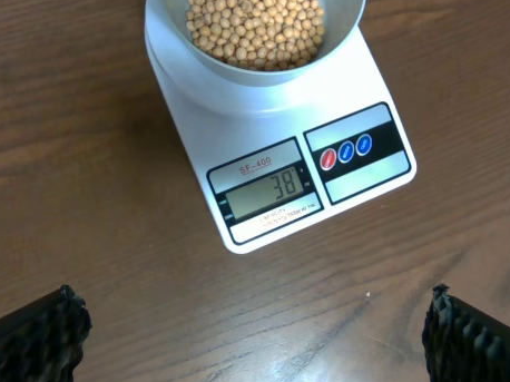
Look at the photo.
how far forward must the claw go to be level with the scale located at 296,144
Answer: 0.171 meters
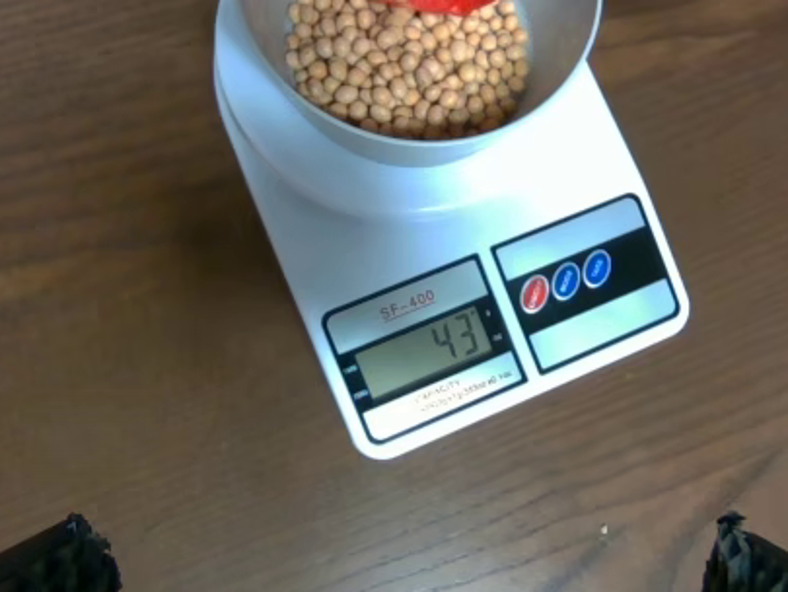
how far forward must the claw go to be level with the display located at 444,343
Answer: 0.155 meters
